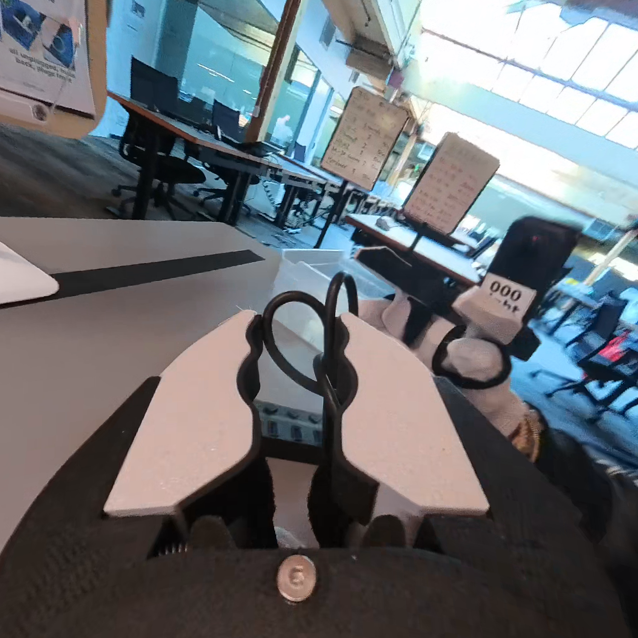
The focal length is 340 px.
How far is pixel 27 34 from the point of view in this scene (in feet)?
0.909

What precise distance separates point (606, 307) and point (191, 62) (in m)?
5.576

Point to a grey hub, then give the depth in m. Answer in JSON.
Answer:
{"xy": [289, 424], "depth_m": 0.303}

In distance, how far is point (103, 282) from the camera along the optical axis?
40.2 cm

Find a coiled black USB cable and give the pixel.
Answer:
(329, 331)

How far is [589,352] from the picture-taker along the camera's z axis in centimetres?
304.4

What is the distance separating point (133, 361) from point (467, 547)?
12.74 inches

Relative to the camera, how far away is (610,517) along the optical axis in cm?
31.5

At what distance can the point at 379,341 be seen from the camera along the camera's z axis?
10.8cm

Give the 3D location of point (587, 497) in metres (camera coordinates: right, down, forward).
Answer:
(0.245, 0.165, 0.318)

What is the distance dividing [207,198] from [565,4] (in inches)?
145.16

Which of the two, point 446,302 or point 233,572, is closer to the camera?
point 233,572

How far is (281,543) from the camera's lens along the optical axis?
221mm

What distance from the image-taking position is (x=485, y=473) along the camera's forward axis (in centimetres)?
6.8

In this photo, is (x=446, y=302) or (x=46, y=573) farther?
(x=446, y=302)

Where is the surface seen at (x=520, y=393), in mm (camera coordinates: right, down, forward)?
(1692, 643, 2961)

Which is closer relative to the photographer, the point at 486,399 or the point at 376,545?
the point at 376,545

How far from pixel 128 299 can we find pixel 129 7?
571.5cm

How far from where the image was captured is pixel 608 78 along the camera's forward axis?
4.584 metres

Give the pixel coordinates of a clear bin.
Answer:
(307, 260)
